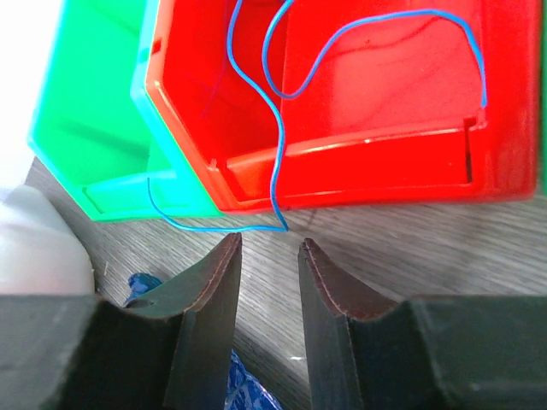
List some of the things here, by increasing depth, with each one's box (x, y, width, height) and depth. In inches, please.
blue plastic wrapper: [126, 273, 156, 137]; 5.6 in
red plastic bin: [147, 0, 394, 213]; 5.8 in
green plastic bin: [29, 0, 193, 221]; 8.6 in
white plastic bottle: [0, 185, 94, 110]; 8.9 in

